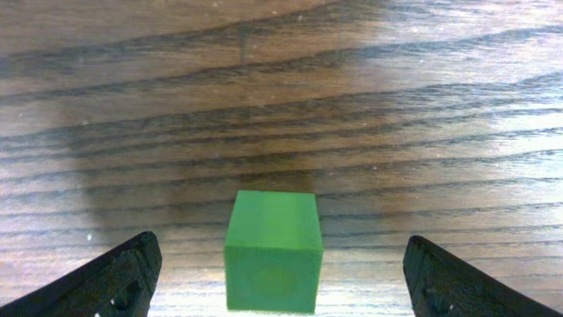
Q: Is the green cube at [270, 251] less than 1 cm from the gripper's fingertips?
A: no
